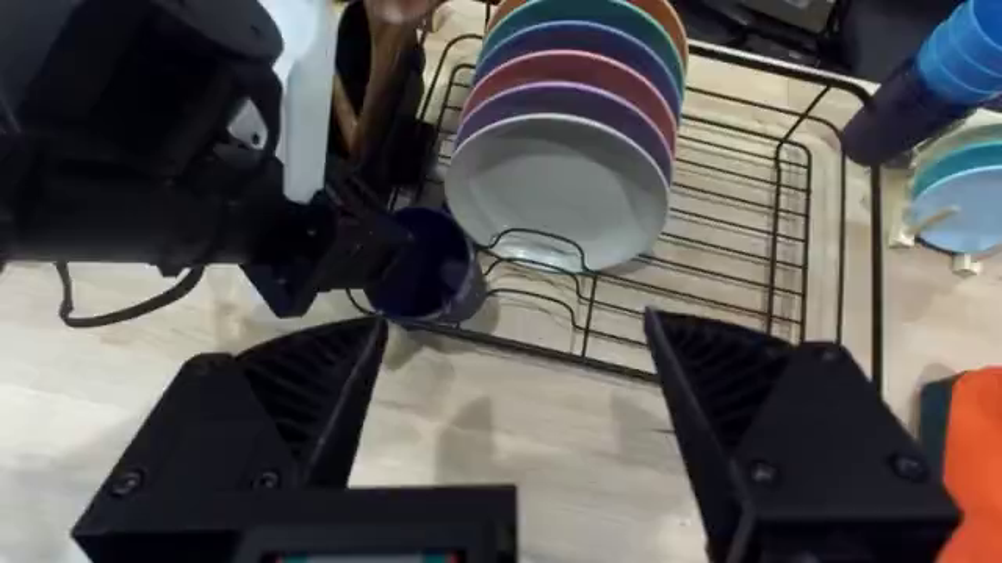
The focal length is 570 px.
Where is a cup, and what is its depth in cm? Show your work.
Position in the image: (429, 288)
Edge pixels: (423, 319), (432, 210)
Apparent size = sqrt((432 - 423)**2 + (319 - 210)**2) = 109 px
Real size ~ 7.6 cm
Distance from the camera = focal length * real size / apparent size = 570 * 7.6 / 109 = 39.7 cm
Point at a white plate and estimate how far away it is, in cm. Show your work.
Position in the image: (551, 174)
Edge pixels: (452, 167), (666, 214)
Apparent size = sqrt((666 - 452)**2 + (214 - 167)**2) = 219 px
Real size ~ 17.0 cm
Distance from the camera = focal length * real size / apparent size = 570 * 17.0 / 219 = 44.2 cm
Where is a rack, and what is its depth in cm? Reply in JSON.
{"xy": [731, 260], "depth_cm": 54.7}
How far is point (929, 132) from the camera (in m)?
0.520
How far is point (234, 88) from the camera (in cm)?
18.5
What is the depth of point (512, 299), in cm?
51.6
